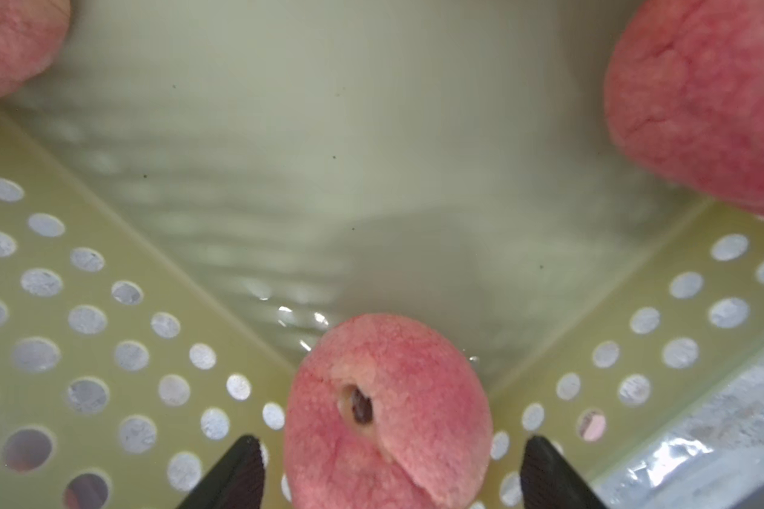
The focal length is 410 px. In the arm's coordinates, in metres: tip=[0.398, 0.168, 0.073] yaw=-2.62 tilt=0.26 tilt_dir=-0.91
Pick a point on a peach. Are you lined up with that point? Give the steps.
Peach: pixel (387, 425)
Spot straight below the gripper: (399, 425)
Gap right in the image ~ -0.004 m
Gap up in the image ~ 0.000 m
Image right, in the arm's axes = (cos(yaw), sin(yaw)) = (cos(-2.62), sin(-2.62)) = (-0.867, -0.498)
Image up, in the arm's axes = (-sin(yaw), cos(yaw)) = (0.498, -0.867)
Move = gap right * image right + gap up * image up = -0.004 * (-0.867, -0.498) + 0.000 * (0.498, -0.867) = (0.003, 0.002) m
New position = tip + move = (0.398, 0.168) + (0.003, 0.002) = (0.401, 0.170) m
Length of the move = sqrt(0.003**2 + 0.002**2) = 0.004 m
Lined up (within 0.02 m)? 0.004 < 0.02, so yes
